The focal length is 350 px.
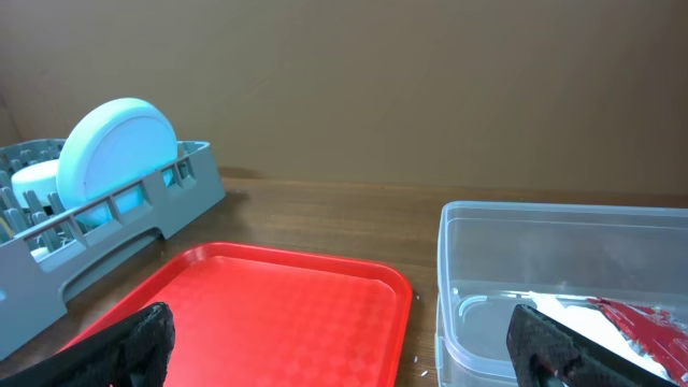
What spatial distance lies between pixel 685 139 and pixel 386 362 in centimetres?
51.9

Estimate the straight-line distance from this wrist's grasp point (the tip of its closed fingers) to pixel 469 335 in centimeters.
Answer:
26.1

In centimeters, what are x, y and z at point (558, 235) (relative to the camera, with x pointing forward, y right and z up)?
(33.7, 21.2, -4.3)

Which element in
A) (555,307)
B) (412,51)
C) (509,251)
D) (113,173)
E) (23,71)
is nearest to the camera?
(555,307)

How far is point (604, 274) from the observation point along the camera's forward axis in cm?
33.7

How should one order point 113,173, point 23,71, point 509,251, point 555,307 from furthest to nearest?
point 23,71, point 113,173, point 509,251, point 555,307

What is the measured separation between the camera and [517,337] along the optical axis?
0.09 m

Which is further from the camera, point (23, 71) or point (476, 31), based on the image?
point (23, 71)

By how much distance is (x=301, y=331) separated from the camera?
1.094ft

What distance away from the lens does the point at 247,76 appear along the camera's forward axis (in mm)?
626

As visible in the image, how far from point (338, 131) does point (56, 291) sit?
1.463ft

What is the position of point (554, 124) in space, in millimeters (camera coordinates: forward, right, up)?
(515, 317, 101)

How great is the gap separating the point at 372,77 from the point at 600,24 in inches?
12.23

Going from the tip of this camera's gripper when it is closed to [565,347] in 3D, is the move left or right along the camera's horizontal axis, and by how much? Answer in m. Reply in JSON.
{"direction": "right", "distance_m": 0.047}

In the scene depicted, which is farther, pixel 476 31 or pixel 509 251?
pixel 476 31

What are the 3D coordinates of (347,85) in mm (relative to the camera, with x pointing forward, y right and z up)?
(580, 12, 178)

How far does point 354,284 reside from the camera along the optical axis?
0.39 metres

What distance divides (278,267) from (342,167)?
271 millimetres

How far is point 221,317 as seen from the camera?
1.179ft

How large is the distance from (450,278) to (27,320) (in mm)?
437

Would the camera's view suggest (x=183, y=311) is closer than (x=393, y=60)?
Yes

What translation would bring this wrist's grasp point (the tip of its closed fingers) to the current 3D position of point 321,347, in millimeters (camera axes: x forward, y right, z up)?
(218, -17, -105)

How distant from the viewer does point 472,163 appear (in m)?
0.57

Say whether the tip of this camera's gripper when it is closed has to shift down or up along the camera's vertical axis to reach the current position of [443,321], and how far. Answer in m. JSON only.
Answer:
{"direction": "down", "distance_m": 0.043}

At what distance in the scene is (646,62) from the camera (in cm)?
45.3

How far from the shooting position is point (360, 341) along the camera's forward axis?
12.48 inches

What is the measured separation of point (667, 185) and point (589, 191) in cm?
9.6
